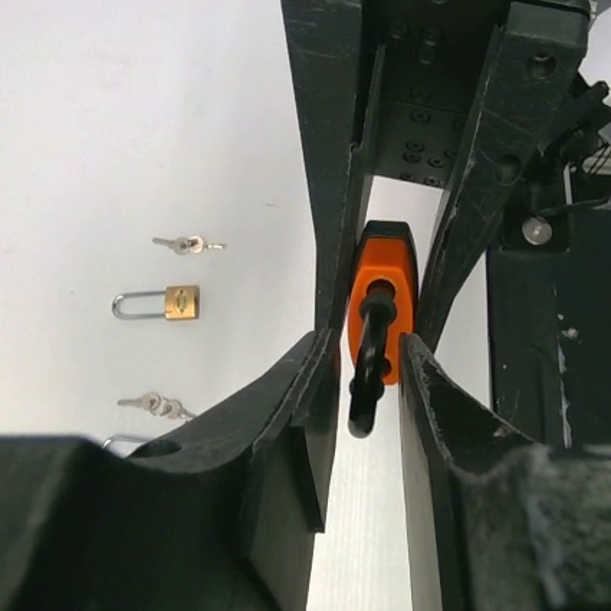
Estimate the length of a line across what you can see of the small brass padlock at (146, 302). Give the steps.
Physical size ≈ 7.9 cm
Endpoints: (112, 302), (199, 302)
Size in the image = 199 - 112 = 87 px
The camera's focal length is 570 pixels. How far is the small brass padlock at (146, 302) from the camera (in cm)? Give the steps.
Depth = focal length · physical size / size in the image = 570 · 7.9 / 87 = 51.8 cm
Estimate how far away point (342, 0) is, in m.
0.15
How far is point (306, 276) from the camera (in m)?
0.53
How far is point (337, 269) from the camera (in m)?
0.19
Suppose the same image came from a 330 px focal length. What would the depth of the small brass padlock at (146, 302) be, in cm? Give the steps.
Depth = focal length · physical size / size in the image = 330 · 7.9 / 87 = 30.0 cm
